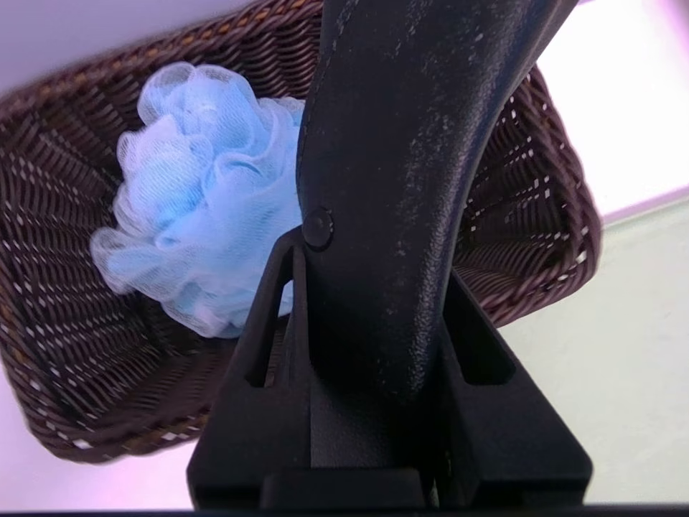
line length the surface at <525, 231> to the surface at <496, 301>:
5.7 centimetres.
range to the surface at <630, 385>:
31.3 centimetres.
viewer distance to the surface at <251, 49>:
25.9 centimetres.
depth difference (the surface at <525, 231> farther than the surface at <496, 301>):
3.6 centimetres.
